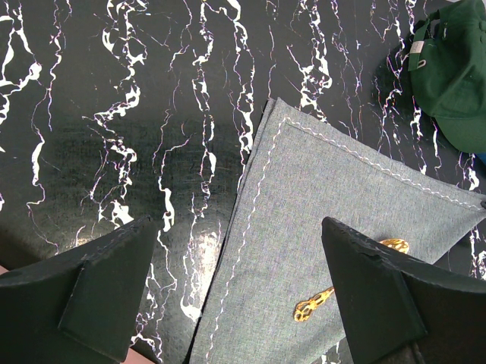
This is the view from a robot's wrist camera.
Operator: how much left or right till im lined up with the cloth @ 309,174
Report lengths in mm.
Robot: 96 mm right
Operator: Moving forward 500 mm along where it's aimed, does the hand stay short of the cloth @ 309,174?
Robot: no
